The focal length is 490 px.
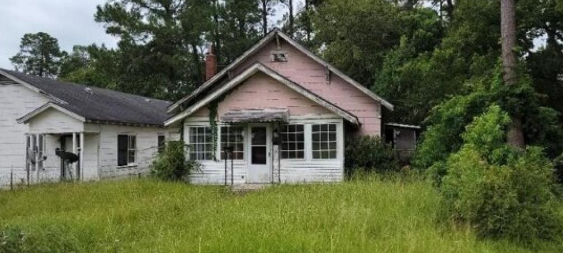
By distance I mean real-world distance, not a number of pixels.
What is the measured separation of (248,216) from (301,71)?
1340 centimetres

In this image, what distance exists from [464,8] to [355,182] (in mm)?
12834

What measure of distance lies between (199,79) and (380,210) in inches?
1373

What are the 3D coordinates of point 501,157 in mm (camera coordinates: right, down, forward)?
(5544, 774, 12255)

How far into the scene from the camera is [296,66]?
20213 mm

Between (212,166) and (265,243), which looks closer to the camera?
(265,243)

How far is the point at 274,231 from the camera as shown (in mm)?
6143

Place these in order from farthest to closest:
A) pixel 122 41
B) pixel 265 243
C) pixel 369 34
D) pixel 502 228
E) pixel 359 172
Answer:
pixel 122 41
pixel 369 34
pixel 359 172
pixel 502 228
pixel 265 243

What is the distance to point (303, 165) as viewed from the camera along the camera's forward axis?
57.1 ft

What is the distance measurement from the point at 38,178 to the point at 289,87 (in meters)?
11.0

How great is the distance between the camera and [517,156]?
11883 mm

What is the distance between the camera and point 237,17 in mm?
41599

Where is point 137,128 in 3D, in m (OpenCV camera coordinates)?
(-6.83, 0.10, 23.41)

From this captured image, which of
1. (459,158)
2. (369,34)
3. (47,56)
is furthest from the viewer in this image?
(47,56)

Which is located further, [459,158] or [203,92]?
[203,92]

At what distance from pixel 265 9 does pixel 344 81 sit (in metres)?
25.3

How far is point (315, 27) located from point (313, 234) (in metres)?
26.7

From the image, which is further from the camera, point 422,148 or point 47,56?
point 47,56

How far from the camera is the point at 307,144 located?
57.2ft

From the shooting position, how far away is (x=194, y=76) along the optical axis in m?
41.0

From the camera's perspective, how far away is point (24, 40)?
6400 centimetres

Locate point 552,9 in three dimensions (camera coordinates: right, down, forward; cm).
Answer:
(1182, -512, 2115)

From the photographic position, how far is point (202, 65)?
4124 centimetres
